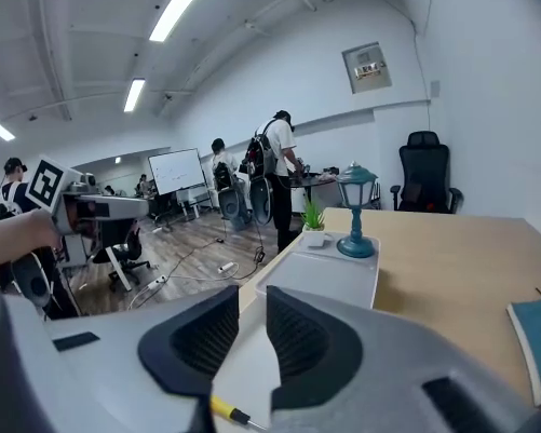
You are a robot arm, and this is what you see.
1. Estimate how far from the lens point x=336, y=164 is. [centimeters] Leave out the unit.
211
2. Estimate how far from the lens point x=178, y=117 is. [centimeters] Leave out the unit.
365
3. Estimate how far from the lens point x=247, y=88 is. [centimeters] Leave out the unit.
225
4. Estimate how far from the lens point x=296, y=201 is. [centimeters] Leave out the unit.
271
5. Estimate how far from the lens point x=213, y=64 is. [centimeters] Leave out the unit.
223
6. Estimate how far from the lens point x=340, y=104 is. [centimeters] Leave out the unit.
169
